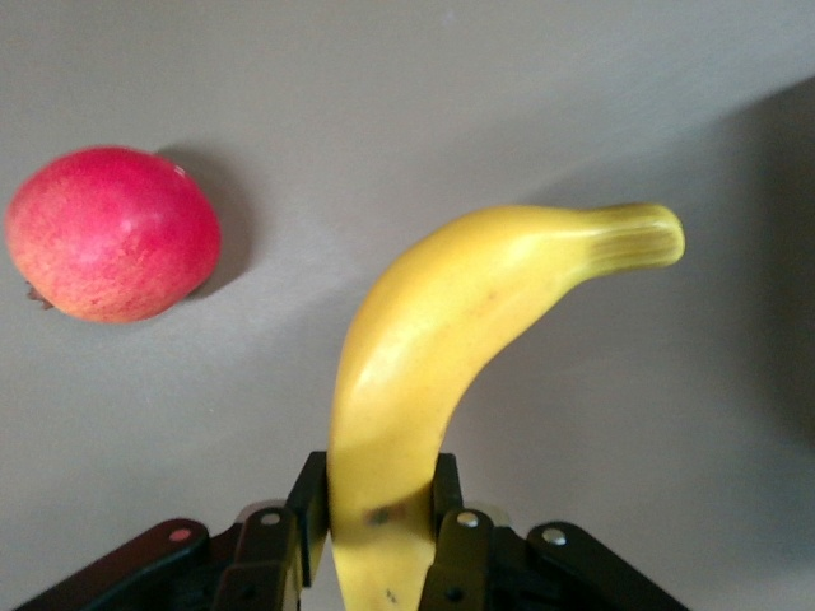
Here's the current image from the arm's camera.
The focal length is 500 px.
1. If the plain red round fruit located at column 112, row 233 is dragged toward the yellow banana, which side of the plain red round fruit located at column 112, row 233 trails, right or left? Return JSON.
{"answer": "left"}
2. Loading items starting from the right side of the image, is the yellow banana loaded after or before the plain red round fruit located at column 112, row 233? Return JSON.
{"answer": "before"}
